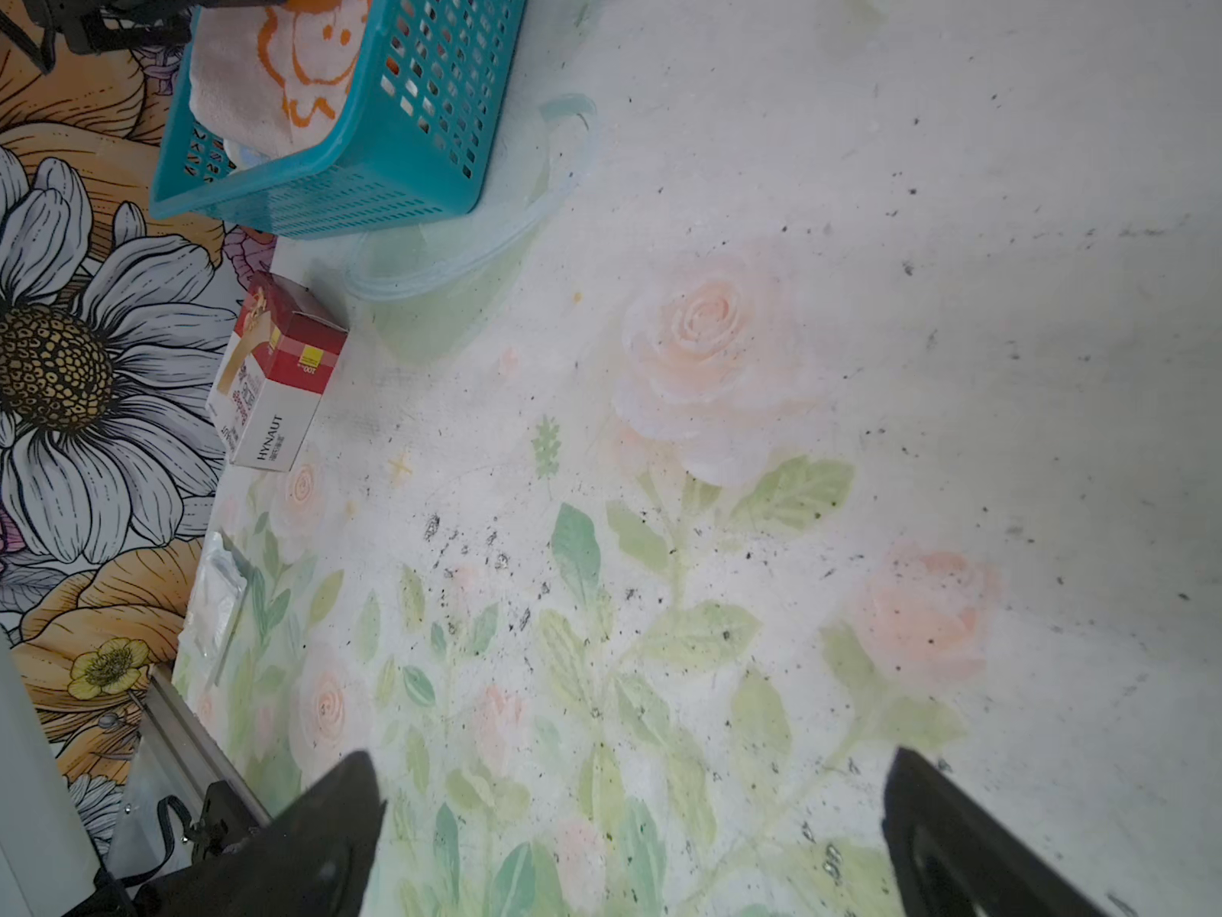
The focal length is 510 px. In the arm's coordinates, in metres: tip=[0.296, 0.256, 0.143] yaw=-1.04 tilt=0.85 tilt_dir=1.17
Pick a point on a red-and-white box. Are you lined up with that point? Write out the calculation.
Red-and-white box: at (285, 341)
Going straight down, the gripper lands at: (811, 676)
Gap right in the picture ≈ -0.379 m
Gap up in the picture ≈ 0.211 m
Picture right, in the arm's axes = (cos(yaw), sin(yaw)) = (cos(-1.04), sin(-1.04)) = (0.506, -0.862)
Picture up, in the arm's axes = (-sin(yaw), cos(yaw)) = (0.862, 0.506)
Move = gap right × picture right + gap up × picture up = -0.379 × (0.506, -0.862) + 0.211 × (0.862, 0.506) = (-0.010, 0.433) m
Target = tip + move = (0.296, 0.256) + (-0.010, 0.433) = (0.286, 0.689) m
Length of the move = √((-0.010)² + 0.433²) = 0.433 m
Lined up (within 0.02 m)? 0.433 ≥ 0.02, so no
